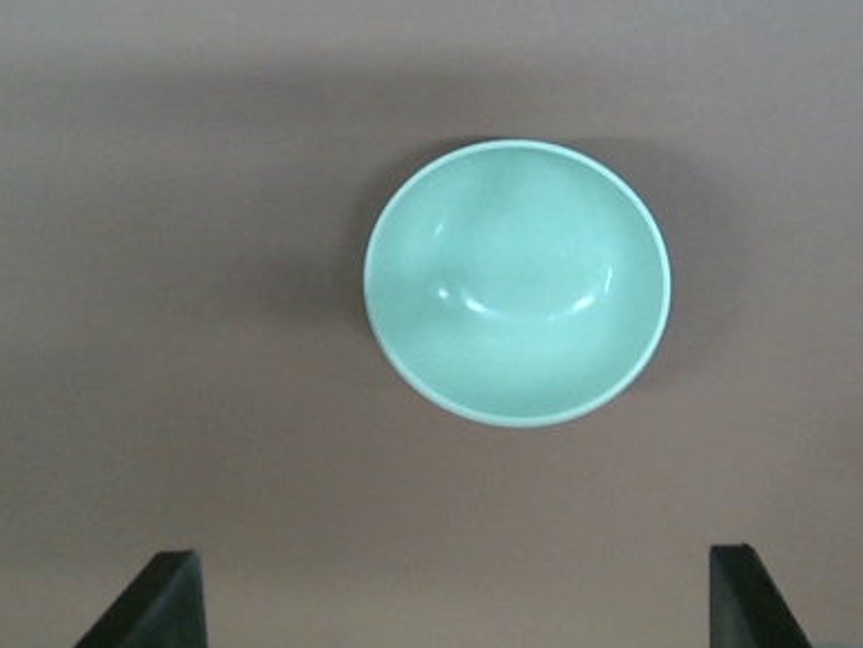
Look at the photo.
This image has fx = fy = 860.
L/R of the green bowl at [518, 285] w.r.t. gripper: Right.
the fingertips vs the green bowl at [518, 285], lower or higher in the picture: Lower.
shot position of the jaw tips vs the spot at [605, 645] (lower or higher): Higher.
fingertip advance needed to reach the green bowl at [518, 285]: 26 cm.
